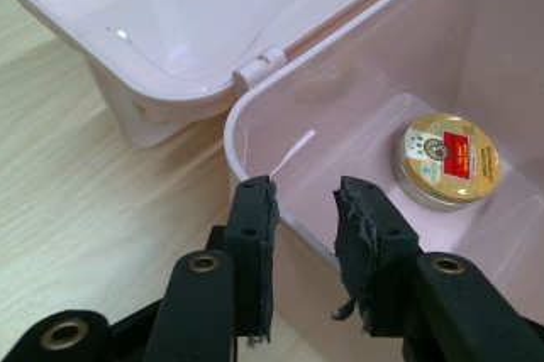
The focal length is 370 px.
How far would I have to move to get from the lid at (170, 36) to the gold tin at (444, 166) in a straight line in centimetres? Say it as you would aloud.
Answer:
nineteen centimetres
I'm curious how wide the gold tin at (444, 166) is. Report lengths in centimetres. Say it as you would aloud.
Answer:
seven centimetres
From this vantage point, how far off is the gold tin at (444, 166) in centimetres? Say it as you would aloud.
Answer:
twenty-five centimetres
